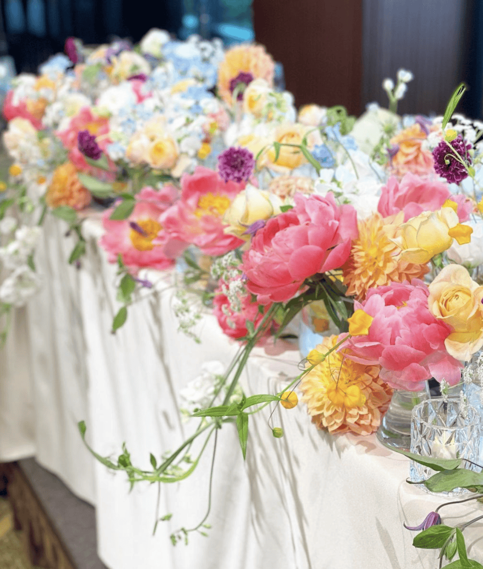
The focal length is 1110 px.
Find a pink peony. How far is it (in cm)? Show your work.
Position in the image: (404, 338)
Edges: (370, 289), (450, 385)
Span in pixels = √((450 - 370)² + (385 - 289)²) = 125 px
Actual span ≈ 12.2 cm
Distance from the camera = focal length · actual span / span in pixels = 1110 · 12.2 / 125 = 108.3 cm
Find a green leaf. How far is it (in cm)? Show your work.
Position in the image: (432, 461)
Edges: (394, 449), (459, 465)
Span in pixels = √((459 - 394)² + (465 - 449)²) = 67 px
Actual span ≈ 6.3 cm
Distance from the camera = focal length · actual span / span in pixels = 1110 · 6.3 / 67 = 104.4 cm
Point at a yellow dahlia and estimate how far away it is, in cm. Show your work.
Position in the image: (344, 394)
Edges: (307, 364), (378, 425)
Span in pixels = √((378 - 307)² + (425 - 364)²) = 94 px
Actual span ≈ 10.1 cm
Distance from the camera = focal length · actual span / span in pixels = 1110 · 10.1 / 94 = 119.3 cm
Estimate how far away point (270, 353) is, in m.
1.454
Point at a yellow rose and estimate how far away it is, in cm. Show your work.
Position in the image: (428, 235)
Edges: (402, 249), (458, 219)
Span in pixels = √((458 - 402)² + (249 - 219)²) = 64 px
Actual span ≈ 6.3 cm
Distance from the camera = focal length · actual span / span in pixels = 1110 · 6.3 / 64 = 109.3 cm
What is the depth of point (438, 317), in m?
1.057
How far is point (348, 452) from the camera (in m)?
1.199
